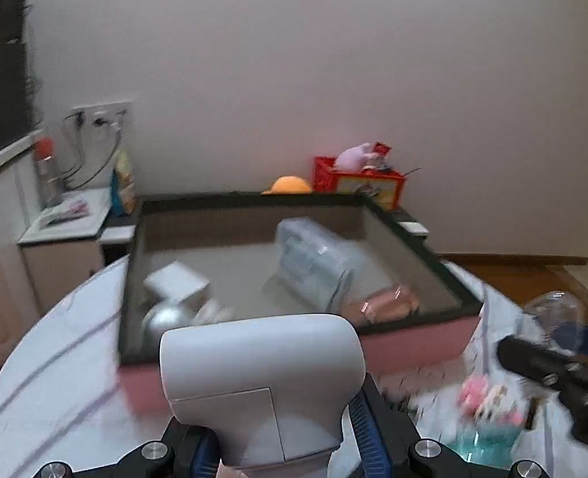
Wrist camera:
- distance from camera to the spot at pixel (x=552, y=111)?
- around 161.2 centimetres
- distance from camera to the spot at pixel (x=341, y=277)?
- around 28.7 centimetres
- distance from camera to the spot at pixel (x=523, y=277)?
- around 196.2 centimetres
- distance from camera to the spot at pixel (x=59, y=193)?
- around 111.9 centimetres
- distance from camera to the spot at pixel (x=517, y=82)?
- around 148.4 centimetres
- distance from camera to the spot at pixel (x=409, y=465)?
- around 6.5 centimetres
